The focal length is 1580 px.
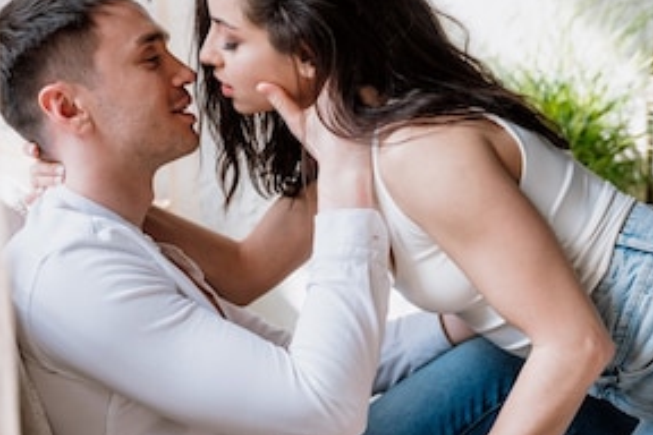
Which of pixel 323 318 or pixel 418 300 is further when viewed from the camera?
pixel 418 300

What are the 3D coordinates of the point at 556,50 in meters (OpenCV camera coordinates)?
(0.58, -0.42, 4.05)

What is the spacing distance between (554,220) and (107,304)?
0.61 m

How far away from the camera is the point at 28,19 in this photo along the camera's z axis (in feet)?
5.98

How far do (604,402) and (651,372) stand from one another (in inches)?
13.0

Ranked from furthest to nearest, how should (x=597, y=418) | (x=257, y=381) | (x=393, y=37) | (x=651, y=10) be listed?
(x=651, y=10) > (x=597, y=418) > (x=393, y=37) > (x=257, y=381)

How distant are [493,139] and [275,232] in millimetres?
451

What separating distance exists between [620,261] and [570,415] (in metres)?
0.24

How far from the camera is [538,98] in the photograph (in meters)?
3.69

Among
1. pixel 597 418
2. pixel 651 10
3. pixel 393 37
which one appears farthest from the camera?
pixel 651 10

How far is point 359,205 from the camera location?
1777 mm

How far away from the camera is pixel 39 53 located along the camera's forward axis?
1818mm

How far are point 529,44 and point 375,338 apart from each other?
252 centimetres

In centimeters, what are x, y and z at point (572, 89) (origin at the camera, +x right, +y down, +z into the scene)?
(57, -30, 374)

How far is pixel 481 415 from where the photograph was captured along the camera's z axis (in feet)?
7.01

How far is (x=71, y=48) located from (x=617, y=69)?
245cm

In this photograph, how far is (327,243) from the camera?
1.72 metres

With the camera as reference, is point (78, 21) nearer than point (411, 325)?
Yes

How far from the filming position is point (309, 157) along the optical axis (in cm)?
212

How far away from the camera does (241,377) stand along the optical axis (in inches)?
61.5

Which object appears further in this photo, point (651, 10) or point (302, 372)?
point (651, 10)

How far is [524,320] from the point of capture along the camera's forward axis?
1740 mm

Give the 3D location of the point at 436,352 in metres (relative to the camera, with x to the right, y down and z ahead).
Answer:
(0.16, 0.19, 2.29)
